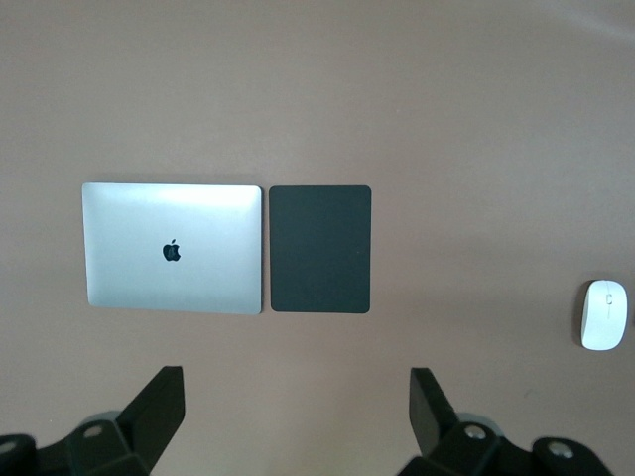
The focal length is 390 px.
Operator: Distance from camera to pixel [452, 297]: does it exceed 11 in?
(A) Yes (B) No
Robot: (A) Yes
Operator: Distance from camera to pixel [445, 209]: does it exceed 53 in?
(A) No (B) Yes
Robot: (A) No
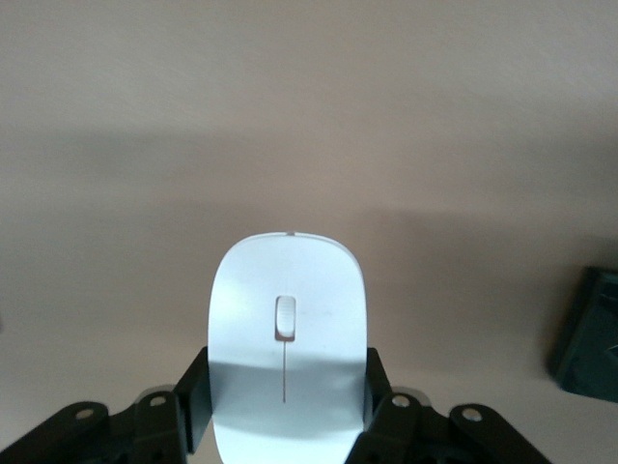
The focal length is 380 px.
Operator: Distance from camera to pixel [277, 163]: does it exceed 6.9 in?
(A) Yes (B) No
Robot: (A) Yes
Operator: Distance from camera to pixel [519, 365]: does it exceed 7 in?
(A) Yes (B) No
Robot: (A) Yes
